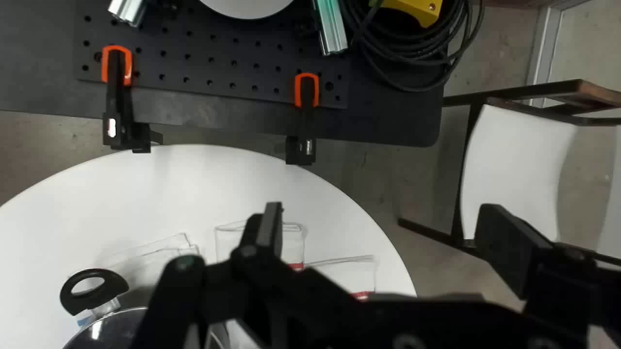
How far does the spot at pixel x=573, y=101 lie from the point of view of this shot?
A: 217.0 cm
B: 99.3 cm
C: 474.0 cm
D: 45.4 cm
B
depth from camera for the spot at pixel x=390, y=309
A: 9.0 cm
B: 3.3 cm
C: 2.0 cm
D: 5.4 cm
A
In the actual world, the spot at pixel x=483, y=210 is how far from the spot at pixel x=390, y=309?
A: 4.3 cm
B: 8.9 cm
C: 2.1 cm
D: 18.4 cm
B
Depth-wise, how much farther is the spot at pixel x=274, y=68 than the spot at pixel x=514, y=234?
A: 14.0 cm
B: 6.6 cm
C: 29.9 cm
C
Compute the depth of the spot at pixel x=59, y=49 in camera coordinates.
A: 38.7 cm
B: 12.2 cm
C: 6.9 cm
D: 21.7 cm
A
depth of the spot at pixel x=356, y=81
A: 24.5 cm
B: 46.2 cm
B
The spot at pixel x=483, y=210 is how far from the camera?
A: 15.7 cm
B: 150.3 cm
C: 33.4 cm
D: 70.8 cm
A
